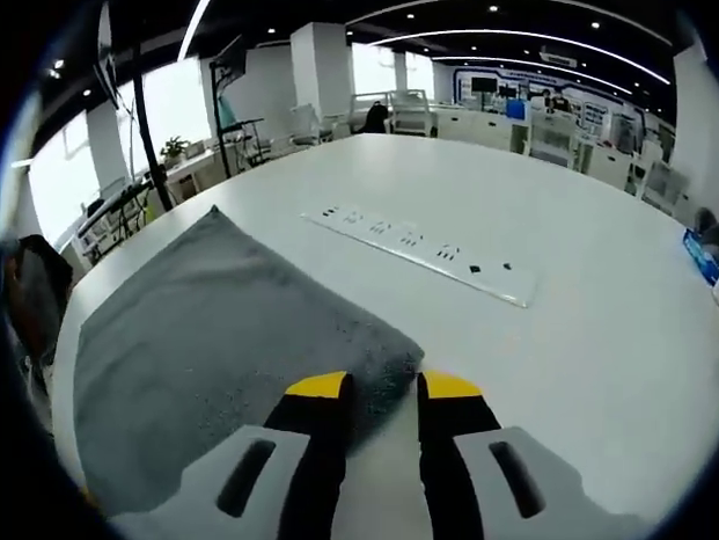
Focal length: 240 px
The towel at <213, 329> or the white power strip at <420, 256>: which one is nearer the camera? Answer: It's the towel.
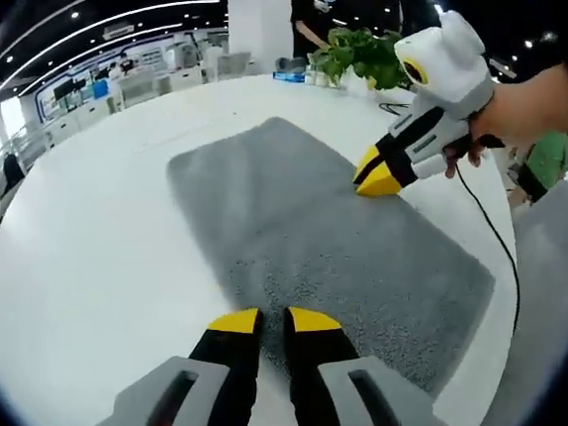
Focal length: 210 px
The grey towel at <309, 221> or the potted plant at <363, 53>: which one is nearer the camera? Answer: It's the grey towel.
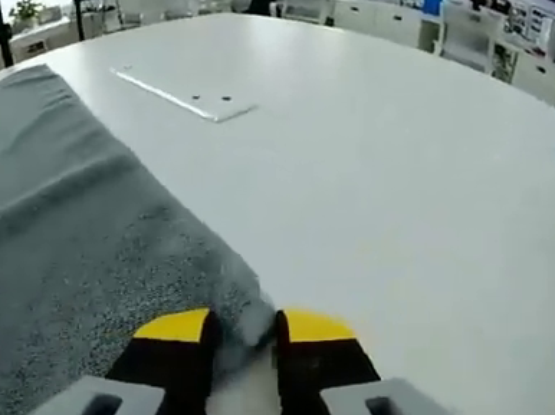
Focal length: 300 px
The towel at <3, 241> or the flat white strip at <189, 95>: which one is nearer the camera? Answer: It's the towel.
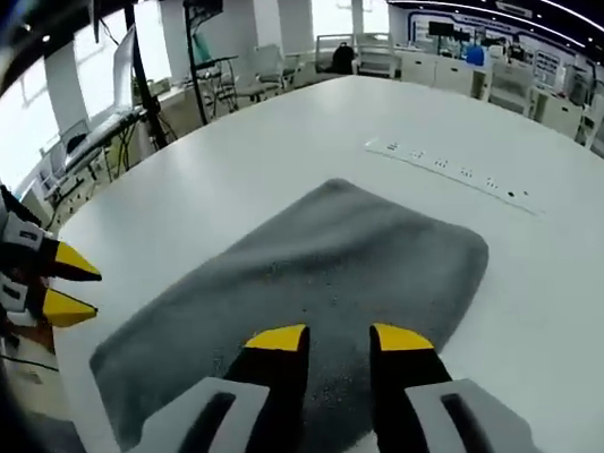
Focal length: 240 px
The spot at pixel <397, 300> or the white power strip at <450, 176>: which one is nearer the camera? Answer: It's the spot at pixel <397, 300>.
